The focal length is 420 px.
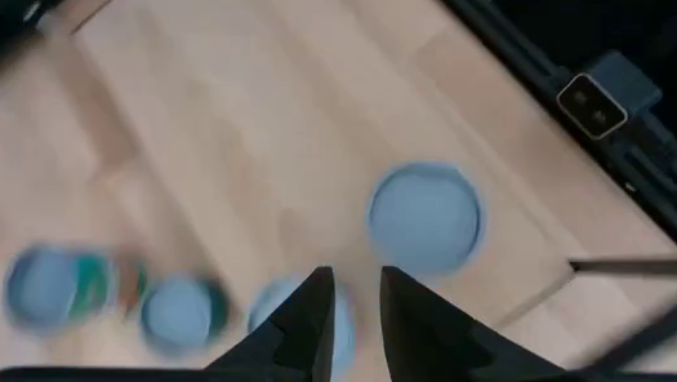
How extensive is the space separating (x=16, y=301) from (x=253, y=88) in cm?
23.6

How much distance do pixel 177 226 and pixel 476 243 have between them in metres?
0.259

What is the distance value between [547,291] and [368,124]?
163 millimetres

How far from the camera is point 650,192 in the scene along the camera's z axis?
31.4 centimetres

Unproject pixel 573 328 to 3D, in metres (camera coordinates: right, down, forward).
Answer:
(0.168, 0.099, 0.302)

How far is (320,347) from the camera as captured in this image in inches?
2.67

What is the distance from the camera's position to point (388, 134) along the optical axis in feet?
1.006

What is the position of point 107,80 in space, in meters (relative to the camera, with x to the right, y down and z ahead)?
(-0.201, -0.096, 0.356)

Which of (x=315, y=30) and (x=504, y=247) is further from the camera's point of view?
(x=315, y=30)

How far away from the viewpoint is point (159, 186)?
0.376 metres

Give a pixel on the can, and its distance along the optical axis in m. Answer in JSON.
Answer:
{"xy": [424, 218], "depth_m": 0.240}

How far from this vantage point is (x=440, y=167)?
239 millimetres

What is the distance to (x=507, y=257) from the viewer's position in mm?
276

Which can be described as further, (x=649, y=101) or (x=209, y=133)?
(x=209, y=133)

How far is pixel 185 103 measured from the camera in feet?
1.110

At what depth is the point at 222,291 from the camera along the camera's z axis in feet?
1.137

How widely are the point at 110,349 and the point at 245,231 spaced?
0.179 metres
